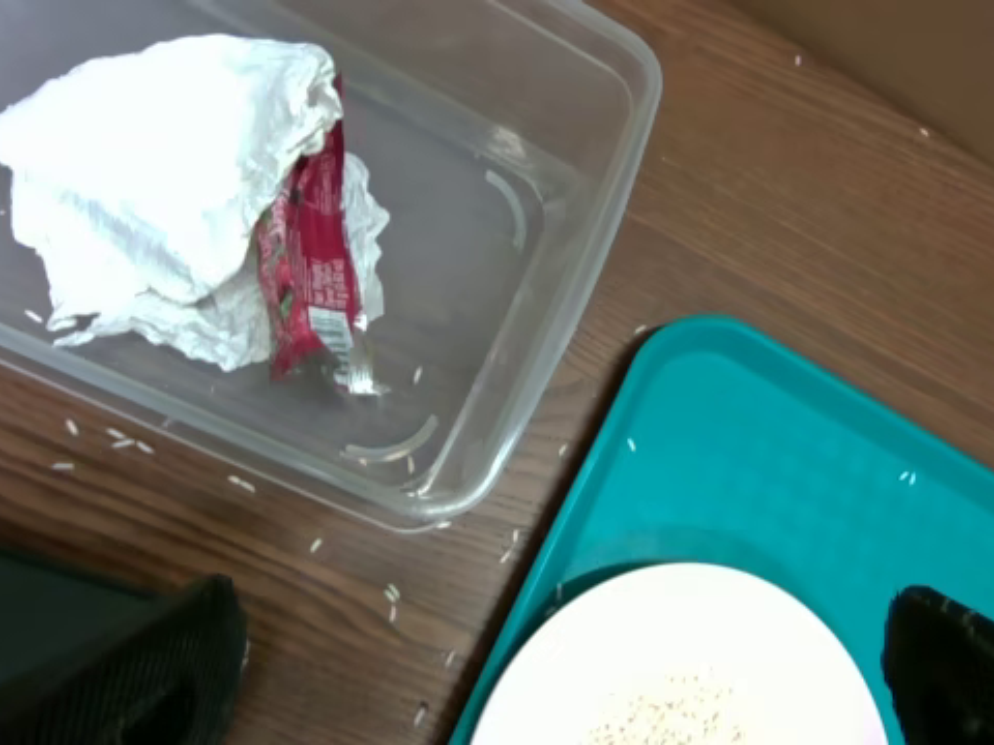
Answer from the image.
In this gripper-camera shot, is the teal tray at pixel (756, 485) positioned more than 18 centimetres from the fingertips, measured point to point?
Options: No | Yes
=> Yes
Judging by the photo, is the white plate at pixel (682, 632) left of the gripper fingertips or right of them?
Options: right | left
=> right
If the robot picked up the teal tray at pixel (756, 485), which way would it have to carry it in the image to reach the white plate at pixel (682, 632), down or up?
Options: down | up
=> down
